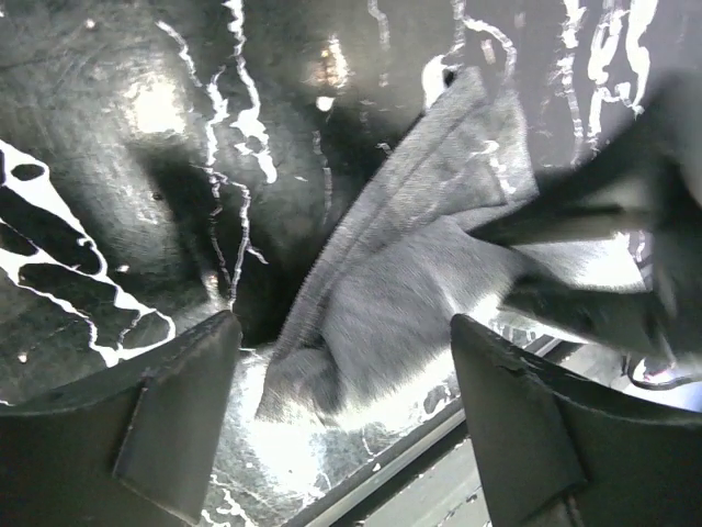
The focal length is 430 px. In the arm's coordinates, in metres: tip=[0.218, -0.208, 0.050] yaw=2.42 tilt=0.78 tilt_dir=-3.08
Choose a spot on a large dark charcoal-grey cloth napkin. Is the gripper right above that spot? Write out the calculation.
Large dark charcoal-grey cloth napkin: pixel (400, 268)
Going straight down, the gripper lands at: (294, 287)
Error right in the image ≈ 0.032 m
Error up in the image ≈ 0.011 m
Image right, in the arm's axes = (cos(yaw), sin(yaw)) = (cos(2.42), sin(2.42)) = (-0.751, 0.661)
Image up, in the arm's axes = (-sin(yaw), cos(yaw)) = (-0.661, -0.751)
Move = error right × image right + error up × image up = 0.032 × (-0.751, 0.661) + 0.011 × (-0.661, -0.751) = (-0.031, 0.013) m
Goal = tip + move = (0.218, -0.208) + (-0.031, 0.013) = (0.187, -0.195) m
Length of the move = √((-0.031)² + 0.013²) = 0.034 m
Lined up (within 0.02 m)? 0.034 ≥ 0.02, so no
